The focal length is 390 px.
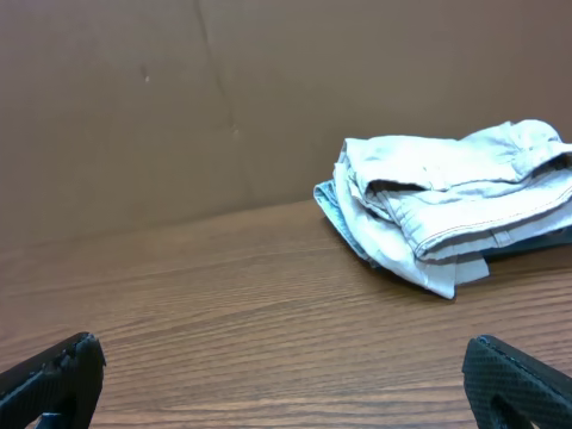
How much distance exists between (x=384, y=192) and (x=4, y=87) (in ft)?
1.869

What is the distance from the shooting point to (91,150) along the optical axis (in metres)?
0.610

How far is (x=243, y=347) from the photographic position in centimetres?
36.6

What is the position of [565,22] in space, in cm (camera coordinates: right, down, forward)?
(37.8, -26.0, 51.9)

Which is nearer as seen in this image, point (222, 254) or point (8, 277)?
point (222, 254)

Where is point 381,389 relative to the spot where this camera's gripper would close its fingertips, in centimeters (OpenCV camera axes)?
(7.4, 9.8, 19.9)

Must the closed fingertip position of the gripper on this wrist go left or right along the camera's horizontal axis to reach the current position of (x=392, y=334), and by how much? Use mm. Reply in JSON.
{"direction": "right", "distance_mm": 95}

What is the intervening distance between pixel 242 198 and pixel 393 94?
287 millimetres

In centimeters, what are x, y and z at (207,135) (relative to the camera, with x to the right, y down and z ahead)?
(-12.1, -12.3, 59.7)

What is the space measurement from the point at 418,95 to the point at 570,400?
56.7 centimetres

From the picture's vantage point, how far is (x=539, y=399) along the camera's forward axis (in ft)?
0.226

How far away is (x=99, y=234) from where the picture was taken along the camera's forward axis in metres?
0.688

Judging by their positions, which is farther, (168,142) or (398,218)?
(168,142)

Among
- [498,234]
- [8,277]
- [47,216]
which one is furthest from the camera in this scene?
[47,216]

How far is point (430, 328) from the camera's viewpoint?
34.0 centimetres

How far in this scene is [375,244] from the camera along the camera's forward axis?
39.4 cm

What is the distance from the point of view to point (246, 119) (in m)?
0.586

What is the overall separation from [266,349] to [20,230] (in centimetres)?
57.6

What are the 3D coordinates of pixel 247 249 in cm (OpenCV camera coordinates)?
(-5.3, 4.9, 53.6)

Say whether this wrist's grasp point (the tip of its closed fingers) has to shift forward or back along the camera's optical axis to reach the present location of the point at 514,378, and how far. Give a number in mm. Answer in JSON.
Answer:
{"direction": "back", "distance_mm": 19}

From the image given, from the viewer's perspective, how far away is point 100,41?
532 mm

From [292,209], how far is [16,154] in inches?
17.95

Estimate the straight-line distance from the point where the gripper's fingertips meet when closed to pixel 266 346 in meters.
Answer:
0.281

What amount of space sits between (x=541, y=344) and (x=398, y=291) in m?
0.128

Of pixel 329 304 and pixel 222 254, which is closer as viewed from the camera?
pixel 329 304

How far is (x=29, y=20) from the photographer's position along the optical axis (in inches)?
20.49

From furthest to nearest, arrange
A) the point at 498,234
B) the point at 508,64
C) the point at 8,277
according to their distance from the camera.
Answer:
the point at 8,277, the point at 508,64, the point at 498,234
